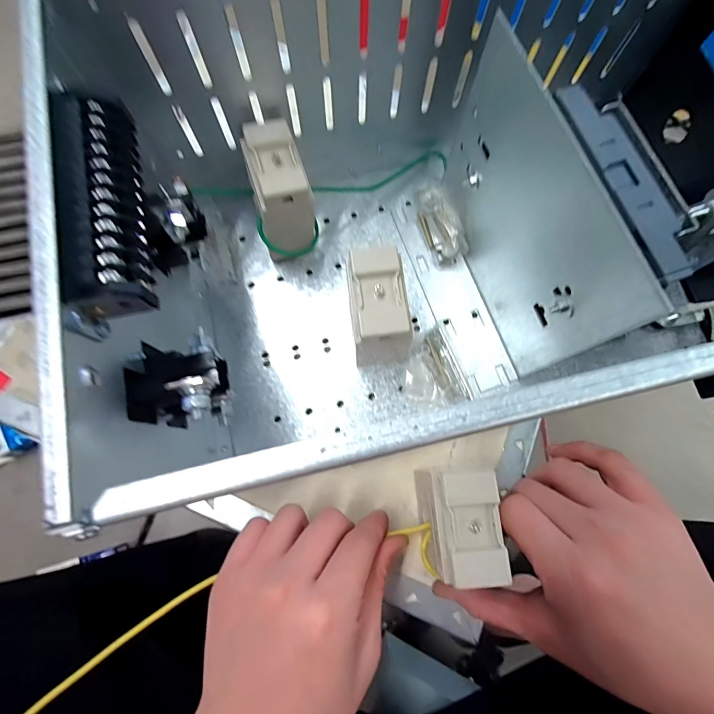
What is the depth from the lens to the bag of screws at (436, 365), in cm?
29.9
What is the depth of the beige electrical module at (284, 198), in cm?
29.0
